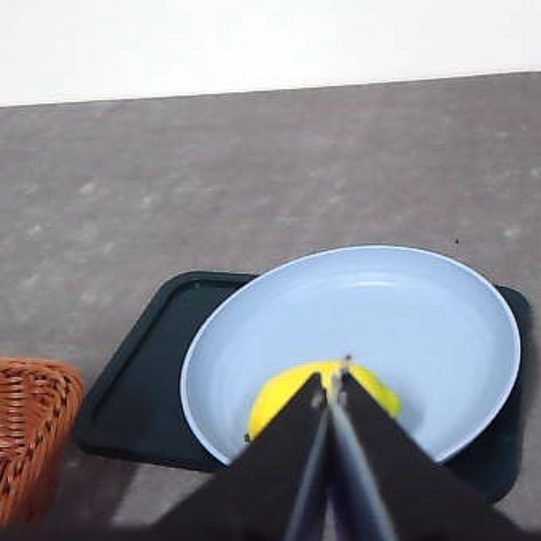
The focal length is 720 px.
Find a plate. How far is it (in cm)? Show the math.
Location: (416, 317)
Endpoints: (186, 354), (519, 352)
Apparent span = sqrt((519 - 186)**2 + (354 - 352)**2) = 333 px
Actual span ~ 19.9 cm
Distance from the camera = focal length * actual span / apparent span = 720 * 19.9 / 333 = 43.0 cm
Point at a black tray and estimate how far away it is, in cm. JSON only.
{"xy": [132, 420], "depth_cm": 44.9}
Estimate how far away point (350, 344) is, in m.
0.46
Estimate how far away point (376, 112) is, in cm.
74.2
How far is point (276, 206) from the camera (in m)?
0.63
